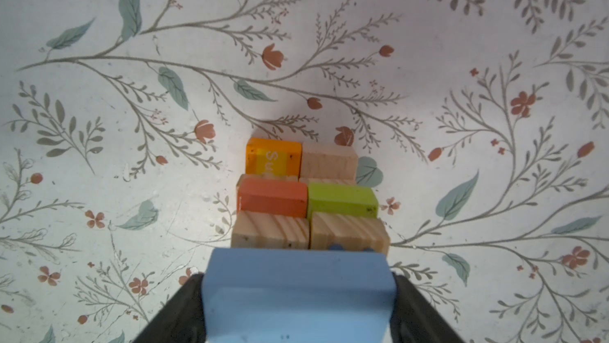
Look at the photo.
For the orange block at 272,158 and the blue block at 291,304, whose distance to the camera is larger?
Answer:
orange block
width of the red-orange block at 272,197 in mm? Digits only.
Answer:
15
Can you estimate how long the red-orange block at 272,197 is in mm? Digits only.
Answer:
29
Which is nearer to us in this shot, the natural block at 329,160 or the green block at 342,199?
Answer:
green block
